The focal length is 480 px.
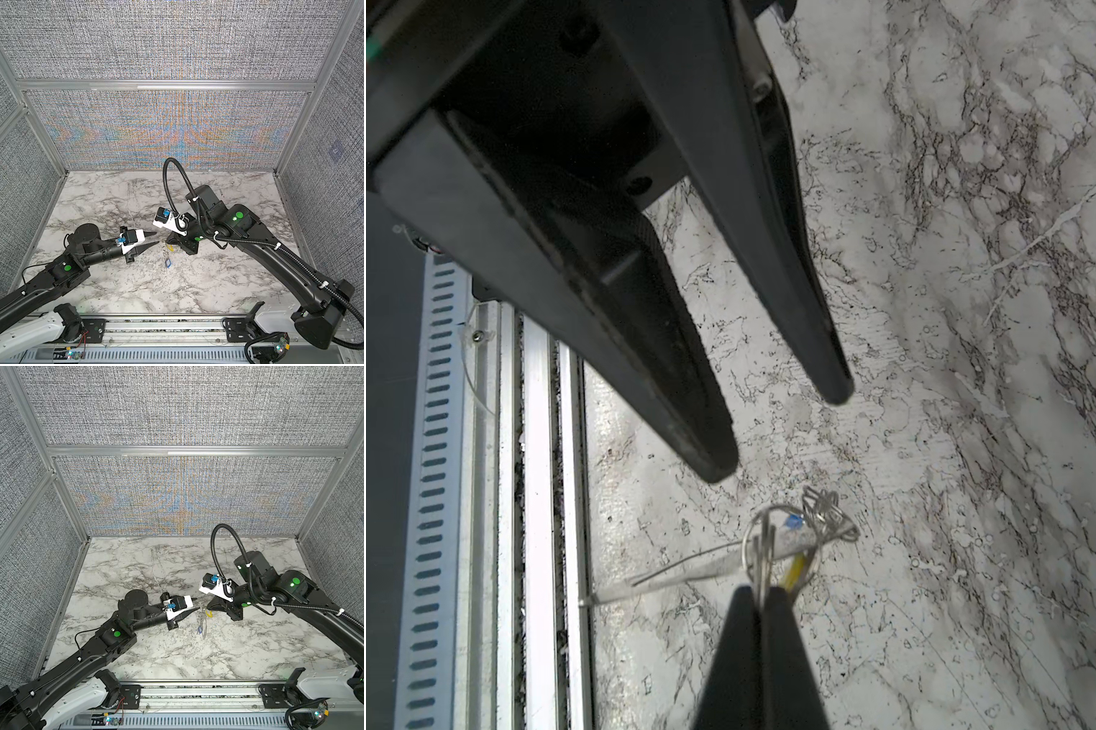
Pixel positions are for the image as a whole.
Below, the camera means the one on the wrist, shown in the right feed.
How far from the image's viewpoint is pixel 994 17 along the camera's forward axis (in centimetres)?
45.9

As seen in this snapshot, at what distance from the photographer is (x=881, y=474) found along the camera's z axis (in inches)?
14.02

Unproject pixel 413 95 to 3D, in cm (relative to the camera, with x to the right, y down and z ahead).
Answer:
(-5.4, -4.3, 8.4)

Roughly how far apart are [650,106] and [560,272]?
3.1cm

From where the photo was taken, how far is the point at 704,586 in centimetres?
35.1

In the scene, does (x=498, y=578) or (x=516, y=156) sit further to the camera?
(x=498, y=578)

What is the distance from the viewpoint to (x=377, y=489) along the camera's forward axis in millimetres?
397

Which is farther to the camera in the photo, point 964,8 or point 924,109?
point 964,8

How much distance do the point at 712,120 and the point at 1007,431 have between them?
359 millimetres

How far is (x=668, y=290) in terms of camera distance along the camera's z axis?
0.124 meters

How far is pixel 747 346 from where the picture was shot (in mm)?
395

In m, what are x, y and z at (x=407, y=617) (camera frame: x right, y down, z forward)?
(-0.228, 0.167, 0.369)

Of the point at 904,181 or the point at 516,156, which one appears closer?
the point at 516,156

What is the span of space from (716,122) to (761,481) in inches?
12.29

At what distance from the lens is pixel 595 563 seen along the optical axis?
14.29 inches

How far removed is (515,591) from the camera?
1.206ft

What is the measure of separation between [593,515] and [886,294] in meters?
0.281

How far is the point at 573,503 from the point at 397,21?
33.4 centimetres

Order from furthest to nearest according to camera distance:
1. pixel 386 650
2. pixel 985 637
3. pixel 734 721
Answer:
pixel 386 650, pixel 985 637, pixel 734 721

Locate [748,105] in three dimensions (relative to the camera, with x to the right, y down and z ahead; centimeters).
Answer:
(0.3, -3.9, 7.7)

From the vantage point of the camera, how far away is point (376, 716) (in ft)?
1.163

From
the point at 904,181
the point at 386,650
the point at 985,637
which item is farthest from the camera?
the point at 904,181

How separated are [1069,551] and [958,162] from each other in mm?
311
